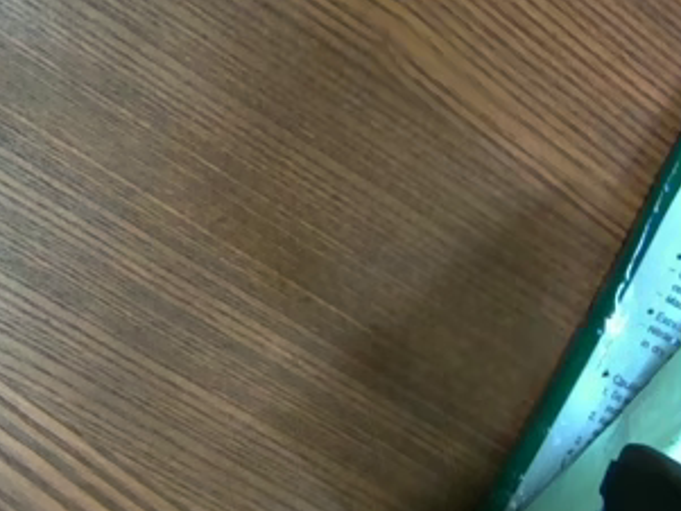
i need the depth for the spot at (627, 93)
Roughly 196 mm from the viewpoint.
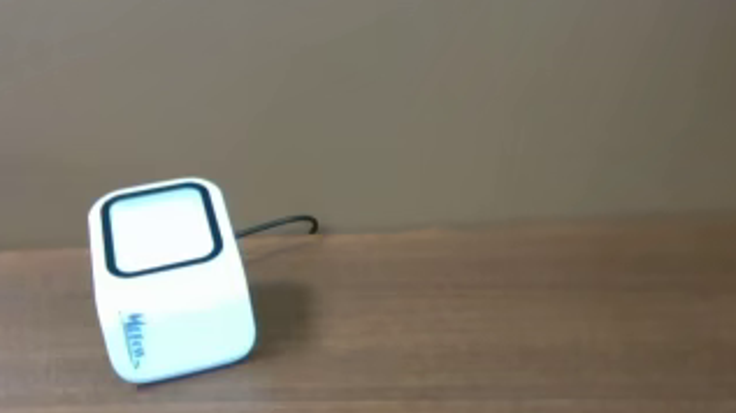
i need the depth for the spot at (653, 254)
Roughly 547 mm from the viewpoint.
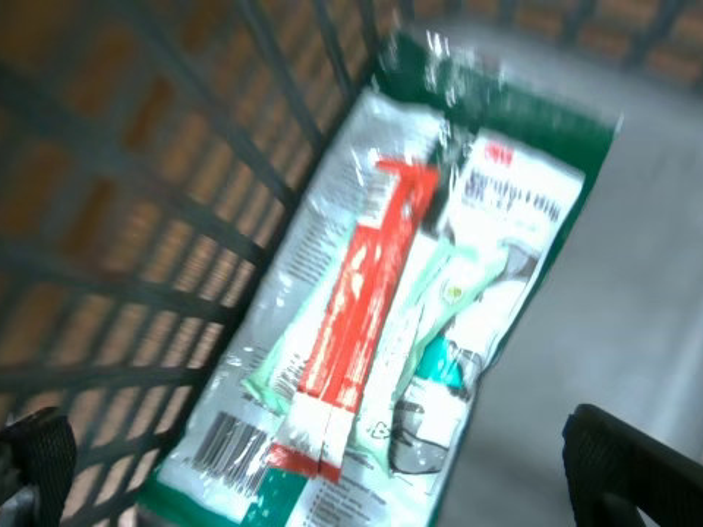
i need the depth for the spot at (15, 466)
Roughly 69 mm from the viewpoint.
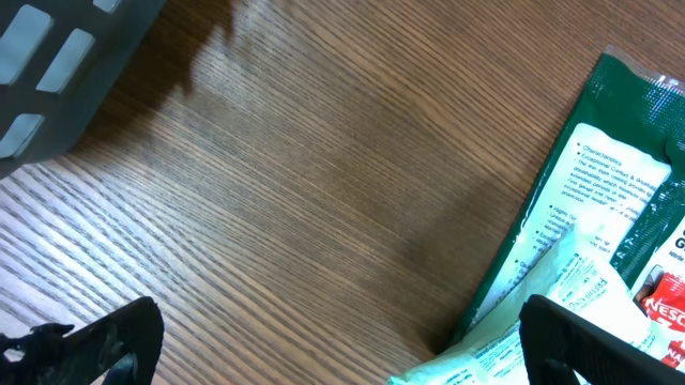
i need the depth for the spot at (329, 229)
Roughly 187 mm from the viewpoint.
